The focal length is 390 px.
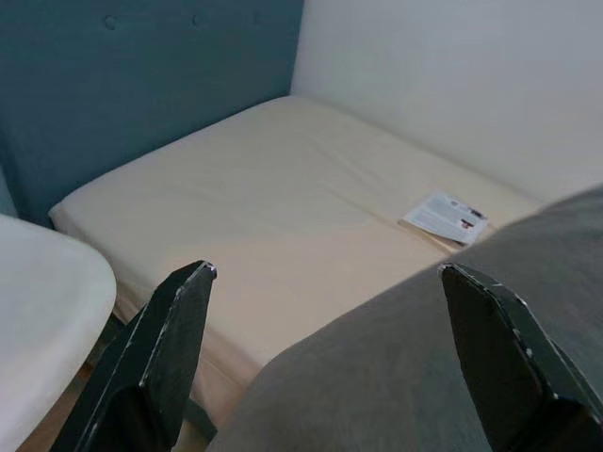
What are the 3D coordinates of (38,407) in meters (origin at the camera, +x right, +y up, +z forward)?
(-0.292, -0.200, 0.418)

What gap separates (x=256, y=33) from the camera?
38.92 inches

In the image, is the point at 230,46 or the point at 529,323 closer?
the point at 529,323

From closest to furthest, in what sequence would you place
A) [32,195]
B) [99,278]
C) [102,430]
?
[102,430] → [99,278] → [32,195]

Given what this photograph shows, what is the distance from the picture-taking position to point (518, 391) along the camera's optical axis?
7.3 cm

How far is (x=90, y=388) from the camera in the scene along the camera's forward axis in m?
0.066

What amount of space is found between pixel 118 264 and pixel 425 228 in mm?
598

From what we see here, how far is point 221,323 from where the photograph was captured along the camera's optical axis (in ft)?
1.874

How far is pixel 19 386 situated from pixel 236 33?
0.831 meters

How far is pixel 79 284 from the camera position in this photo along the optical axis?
1.813 ft

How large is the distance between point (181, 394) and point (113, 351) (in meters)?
0.018

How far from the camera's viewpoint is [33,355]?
455mm

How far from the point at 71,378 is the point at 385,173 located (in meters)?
0.751

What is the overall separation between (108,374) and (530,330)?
8.1cm

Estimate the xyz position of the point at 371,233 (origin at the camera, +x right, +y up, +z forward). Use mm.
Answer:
(135, -19, 790)

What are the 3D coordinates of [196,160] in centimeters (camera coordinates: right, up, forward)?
(-24.6, 14.3, 86.7)

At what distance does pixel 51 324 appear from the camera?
49.4 centimetres

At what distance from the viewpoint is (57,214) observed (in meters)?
0.739

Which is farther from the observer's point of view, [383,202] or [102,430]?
[383,202]

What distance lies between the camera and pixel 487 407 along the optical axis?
83 mm

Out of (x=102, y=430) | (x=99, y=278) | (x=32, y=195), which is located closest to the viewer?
(x=102, y=430)

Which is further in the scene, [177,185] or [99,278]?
[177,185]
